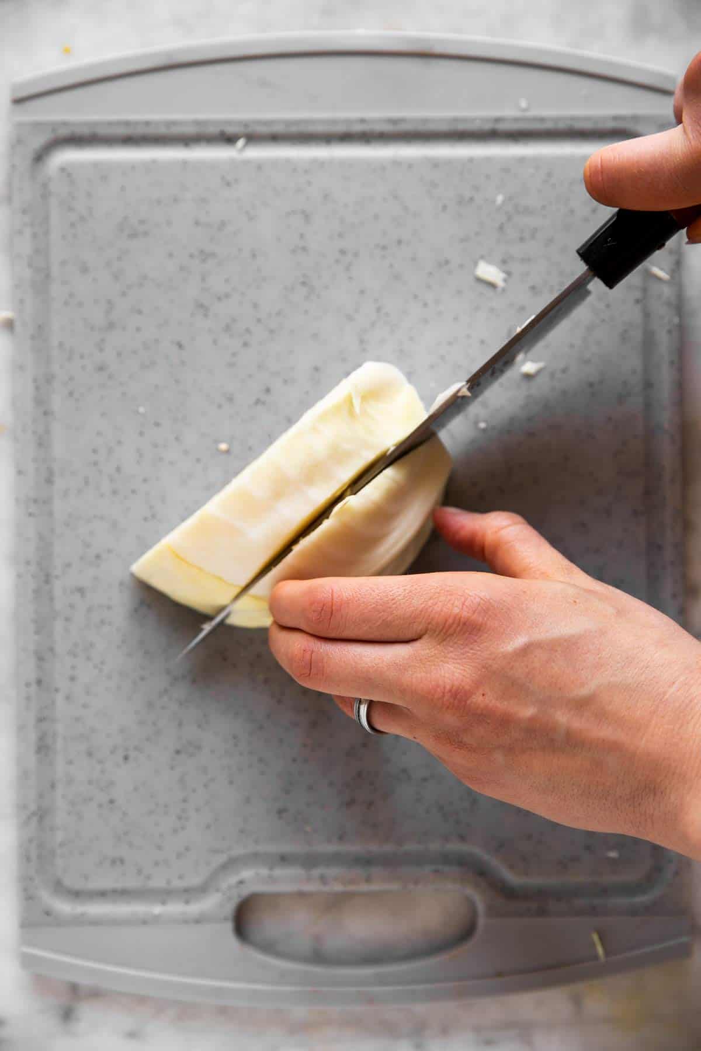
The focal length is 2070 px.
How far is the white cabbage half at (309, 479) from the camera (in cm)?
68.8
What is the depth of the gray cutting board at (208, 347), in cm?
71.6
